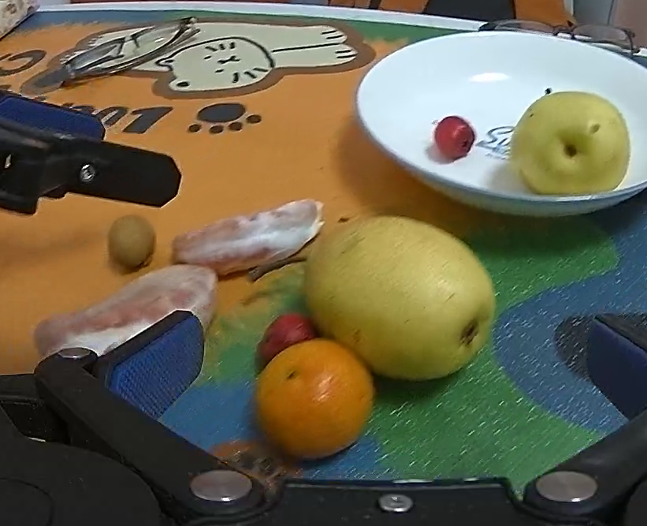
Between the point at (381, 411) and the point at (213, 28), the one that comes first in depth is the point at (381, 411).
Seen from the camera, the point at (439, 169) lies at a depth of 32.7 cm.
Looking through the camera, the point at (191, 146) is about 38.4 cm away.
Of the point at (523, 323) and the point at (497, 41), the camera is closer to the point at (523, 323).
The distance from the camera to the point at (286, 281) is 28.4 cm.
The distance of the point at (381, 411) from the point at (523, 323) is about 7.6 cm.
